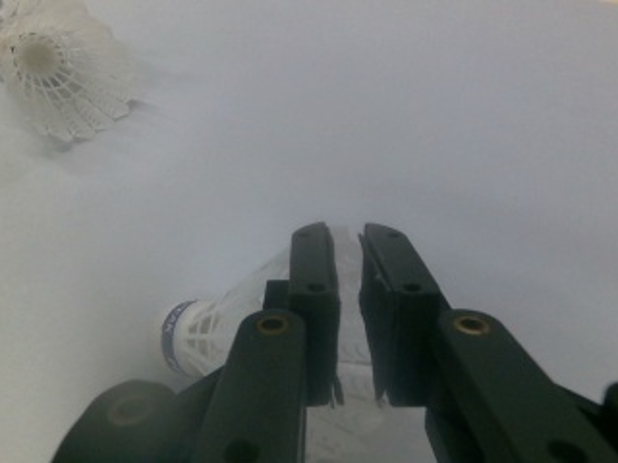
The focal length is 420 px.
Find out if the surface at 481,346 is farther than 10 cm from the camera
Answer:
no
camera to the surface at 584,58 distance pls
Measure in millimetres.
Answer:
about 247 mm
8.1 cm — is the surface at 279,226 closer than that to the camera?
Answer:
no
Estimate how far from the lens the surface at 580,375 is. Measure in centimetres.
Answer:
about 14.7 cm
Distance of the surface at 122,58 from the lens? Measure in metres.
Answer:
about 0.255 m
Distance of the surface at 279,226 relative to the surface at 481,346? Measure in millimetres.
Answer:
about 133 mm
